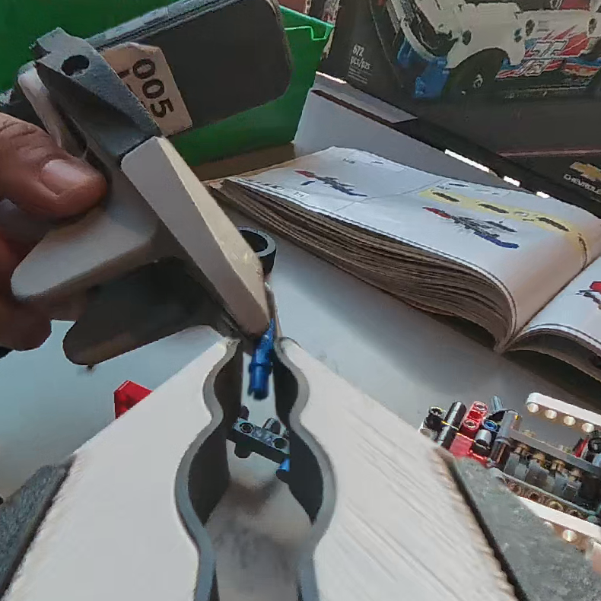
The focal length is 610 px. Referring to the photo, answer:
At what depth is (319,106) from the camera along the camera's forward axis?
76.5 cm

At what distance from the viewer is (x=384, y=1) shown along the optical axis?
2.606 feet

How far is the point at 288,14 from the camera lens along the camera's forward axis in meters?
0.614

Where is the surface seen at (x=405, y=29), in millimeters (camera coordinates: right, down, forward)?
(116, -301, 784)

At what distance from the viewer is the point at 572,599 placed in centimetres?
7.2

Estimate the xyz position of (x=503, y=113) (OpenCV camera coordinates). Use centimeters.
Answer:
(21.4, -19.1, 72.1)

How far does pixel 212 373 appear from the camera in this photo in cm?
11.8

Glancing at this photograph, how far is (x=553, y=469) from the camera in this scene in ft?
0.866

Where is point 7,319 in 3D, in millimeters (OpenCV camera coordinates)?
(-100, 8, 204)

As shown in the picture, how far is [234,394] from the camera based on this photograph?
4.94 inches

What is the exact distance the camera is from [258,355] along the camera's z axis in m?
0.150

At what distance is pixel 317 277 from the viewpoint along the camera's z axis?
0.428 meters
